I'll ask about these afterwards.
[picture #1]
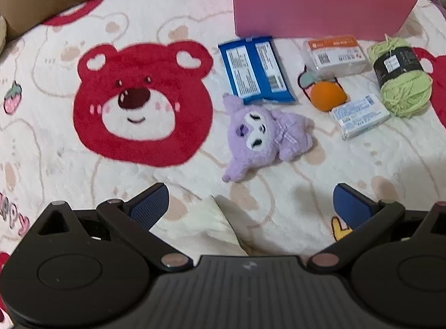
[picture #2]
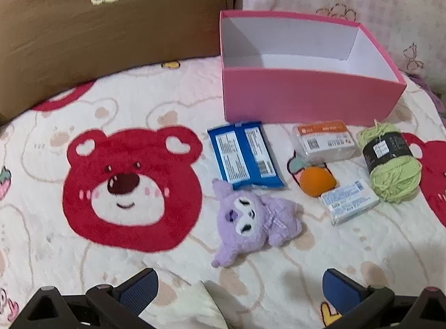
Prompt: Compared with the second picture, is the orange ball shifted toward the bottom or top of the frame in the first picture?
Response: top

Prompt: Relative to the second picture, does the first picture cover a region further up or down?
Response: down

